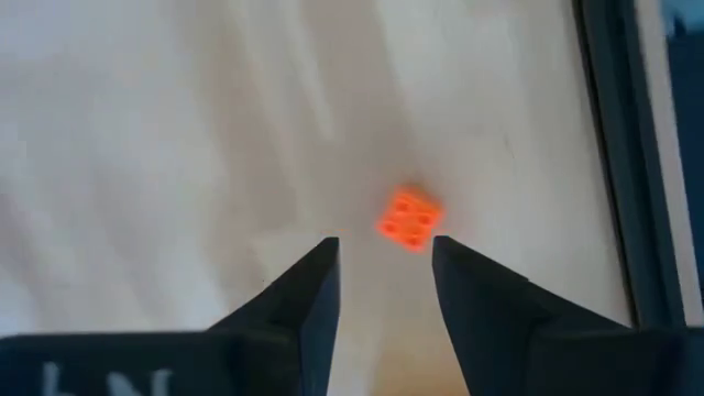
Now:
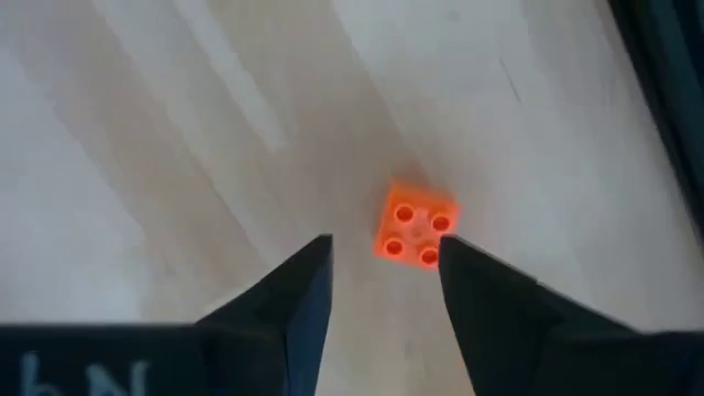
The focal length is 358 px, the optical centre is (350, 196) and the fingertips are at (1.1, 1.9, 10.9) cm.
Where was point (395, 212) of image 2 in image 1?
[395, 205]
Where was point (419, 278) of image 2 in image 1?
[407, 256]
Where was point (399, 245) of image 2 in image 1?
[395, 227]
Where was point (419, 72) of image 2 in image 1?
[440, 113]
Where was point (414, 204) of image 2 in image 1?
[409, 202]
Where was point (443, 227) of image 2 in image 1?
[427, 222]
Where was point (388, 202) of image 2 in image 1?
[393, 197]
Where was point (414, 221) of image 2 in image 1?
[408, 214]
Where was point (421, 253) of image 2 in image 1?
[410, 237]
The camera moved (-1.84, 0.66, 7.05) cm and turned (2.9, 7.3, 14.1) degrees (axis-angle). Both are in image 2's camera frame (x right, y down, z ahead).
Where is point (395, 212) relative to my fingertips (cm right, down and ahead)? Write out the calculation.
In image 1: (395, 205)
Lens distortion: small
With the camera's turn undone = (395, 205) rotated by (-2.9, -7.3, -14.1) degrees = (353, 217)
Parallax in x = 353 − 395 = -42 px
Pixels from centre = 353 − 350 = 3 px
Depth = (focal length × move right − pixels from centre × move ahead) ÷ parallax = (358 × (-1.84) − 3 × 7.05) ÷ (-42) = (-658.72 − 21.15) ÷ (-42) = -679.87 ÷ (-42) = 16.2 cm
Right of the camera = (x − centre x) × depth ÷ focal length = (395 − 350) × 16.2 ÷ 358 = 2.0 cm
Down from the camera = (y − centre y) × depth ÷ focal length = (212 − 196) × 16.2 ÷ 358 = 0.7 cm
Offset = (right, down, depth) − fingertips = (2.0, 0.7, 16.2) − (1.1, 1.9, 10.9) = (0.9, -1.2, 5.3) cm
Would closing now pinch that exact spot? no
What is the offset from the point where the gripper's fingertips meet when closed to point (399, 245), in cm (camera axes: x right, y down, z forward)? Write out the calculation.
In image 1: (395, 227)
Lens distortion: small
With the camera's turn undone = (395, 227) rotated by (-2.9, -7.3, -14.1) degrees = (358, 239)
Parallax in x = 358 − 399 = -41 px
Pixels from centre = 358 − 350 = 8 px
Depth = (focal length × move right − pixels from centre × move ahead) ÷ parallax = (358 × (-1.84) − 8 × 7.05) ÷ (-41) = (-658.72 − 56.4) ÷ (-41) = -715.12 ÷ (-41) = 17.4 cm
Right of the camera = (x − centre x) × depth ÷ focal length = (399 − 350) × 17.4 ÷ 358 = 2.4 cm
Down from the camera = (y − centre y) × depth ÷ focal length = (245 − 196) × 17.4 ÷ 358 = 2.4 cm
Offset = (right, down, depth) − fingertips = (2.4, 2.4, 17.4) − (1.1, 1.9, 10.9) = (1.3, 0.5, 6.5) cm
Would closing now pinch that exact spot? no
